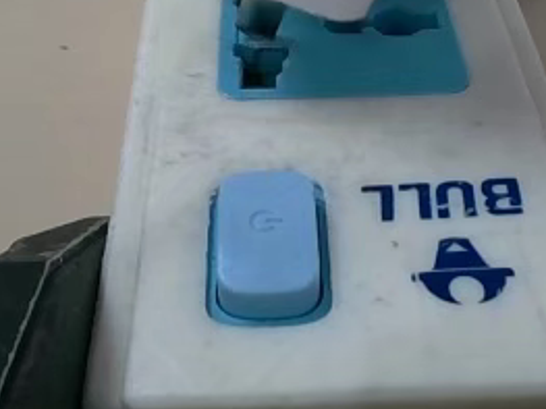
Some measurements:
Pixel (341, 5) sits 9 cm from the camera.
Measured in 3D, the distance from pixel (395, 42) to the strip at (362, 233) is 3 cm.
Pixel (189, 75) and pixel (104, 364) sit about 4 cm from each other.
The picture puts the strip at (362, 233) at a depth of 9 cm.
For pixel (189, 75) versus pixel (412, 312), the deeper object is pixel (189, 75).
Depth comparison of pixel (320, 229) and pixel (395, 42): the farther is pixel (395, 42).
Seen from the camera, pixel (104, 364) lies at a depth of 8 cm.
